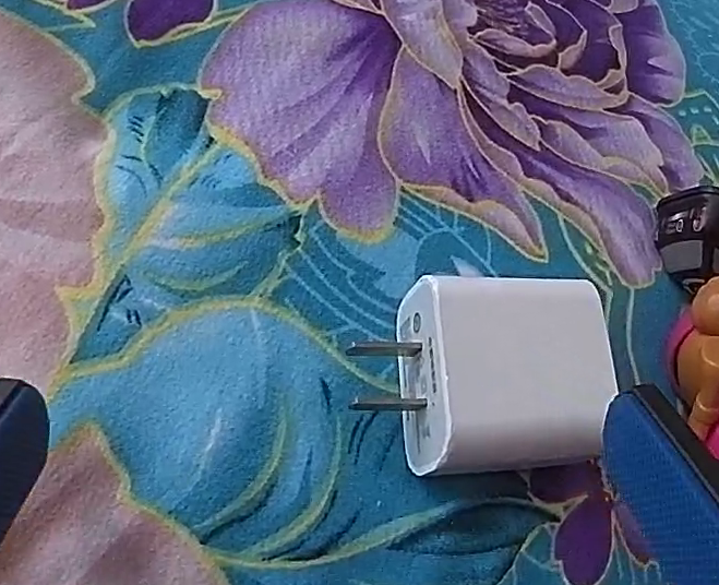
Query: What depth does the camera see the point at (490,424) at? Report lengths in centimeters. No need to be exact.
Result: Approx. 13 centimeters
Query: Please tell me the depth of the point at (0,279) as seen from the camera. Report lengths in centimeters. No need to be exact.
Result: Approx. 13 centimeters
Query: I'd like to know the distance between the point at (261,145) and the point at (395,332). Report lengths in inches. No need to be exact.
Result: Approx. 2 inches
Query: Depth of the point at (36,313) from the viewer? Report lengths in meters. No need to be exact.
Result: Approx. 0.13 meters
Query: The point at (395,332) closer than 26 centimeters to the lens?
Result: Yes
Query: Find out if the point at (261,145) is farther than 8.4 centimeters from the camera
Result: Yes
